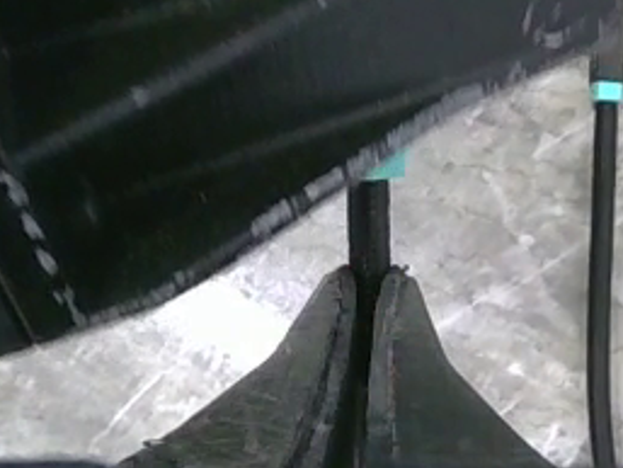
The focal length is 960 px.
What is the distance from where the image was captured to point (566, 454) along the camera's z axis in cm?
27.1

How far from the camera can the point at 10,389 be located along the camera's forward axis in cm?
30.4

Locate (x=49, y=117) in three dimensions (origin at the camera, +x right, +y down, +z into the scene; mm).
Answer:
(-25, -11, 93)

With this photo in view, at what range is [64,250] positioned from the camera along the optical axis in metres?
0.10

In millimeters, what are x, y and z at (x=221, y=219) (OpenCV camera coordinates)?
(-10, -2, 106)

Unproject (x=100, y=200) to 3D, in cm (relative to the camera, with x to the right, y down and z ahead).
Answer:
(-2.1, -0.4, 10.0)

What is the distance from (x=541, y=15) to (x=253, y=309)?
18.9cm

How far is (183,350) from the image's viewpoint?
0.29m

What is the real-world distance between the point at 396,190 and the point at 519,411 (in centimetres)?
7.3

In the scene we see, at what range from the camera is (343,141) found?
11.0 centimetres

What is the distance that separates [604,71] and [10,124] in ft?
0.66

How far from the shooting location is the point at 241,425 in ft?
0.29

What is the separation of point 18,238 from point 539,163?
202mm

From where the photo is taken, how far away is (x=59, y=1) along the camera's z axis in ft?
0.30

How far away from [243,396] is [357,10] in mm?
42

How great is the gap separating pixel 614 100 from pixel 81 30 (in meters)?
0.20

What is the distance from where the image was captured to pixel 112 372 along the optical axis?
0.976ft

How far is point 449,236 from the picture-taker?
27.7 cm

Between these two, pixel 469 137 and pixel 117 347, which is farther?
pixel 117 347

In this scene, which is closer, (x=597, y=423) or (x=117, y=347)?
(x=597, y=423)
